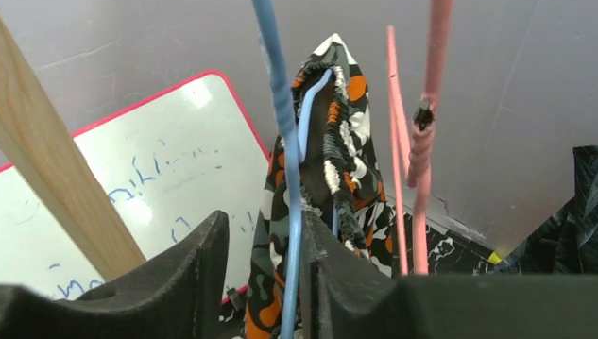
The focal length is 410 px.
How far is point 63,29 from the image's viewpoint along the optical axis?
1.638 ft

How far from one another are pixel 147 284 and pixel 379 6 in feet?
1.801

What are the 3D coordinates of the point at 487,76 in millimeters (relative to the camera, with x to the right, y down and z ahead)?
(229, -112, 505)

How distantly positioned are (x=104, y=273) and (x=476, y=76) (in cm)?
47.5

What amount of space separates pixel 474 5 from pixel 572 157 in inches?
8.32

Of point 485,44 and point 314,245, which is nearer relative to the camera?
point 314,245

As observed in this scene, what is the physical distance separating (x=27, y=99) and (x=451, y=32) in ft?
1.565

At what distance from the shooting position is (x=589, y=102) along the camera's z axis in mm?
443

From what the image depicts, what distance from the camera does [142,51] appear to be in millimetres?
585

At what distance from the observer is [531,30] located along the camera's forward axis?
44.2cm

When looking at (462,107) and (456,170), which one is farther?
(456,170)

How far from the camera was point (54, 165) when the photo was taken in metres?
0.166

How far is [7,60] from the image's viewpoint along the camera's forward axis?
0.462 ft

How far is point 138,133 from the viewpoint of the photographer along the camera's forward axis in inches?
21.50

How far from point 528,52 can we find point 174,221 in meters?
0.477

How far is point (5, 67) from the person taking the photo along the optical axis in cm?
14.0

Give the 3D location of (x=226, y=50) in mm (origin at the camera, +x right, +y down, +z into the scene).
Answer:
(-124, -201, 690)

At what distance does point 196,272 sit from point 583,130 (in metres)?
0.502

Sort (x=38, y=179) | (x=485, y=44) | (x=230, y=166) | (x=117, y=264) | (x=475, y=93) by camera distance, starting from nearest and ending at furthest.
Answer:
(x=38, y=179), (x=117, y=264), (x=485, y=44), (x=475, y=93), (x=230, y=166)

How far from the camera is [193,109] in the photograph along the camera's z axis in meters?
0.572

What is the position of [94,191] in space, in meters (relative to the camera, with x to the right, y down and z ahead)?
(-0.097, 0.010, 0.190)

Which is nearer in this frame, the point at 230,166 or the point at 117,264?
the point at 117,264

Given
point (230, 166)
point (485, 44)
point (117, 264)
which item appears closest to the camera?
point (117, 264)
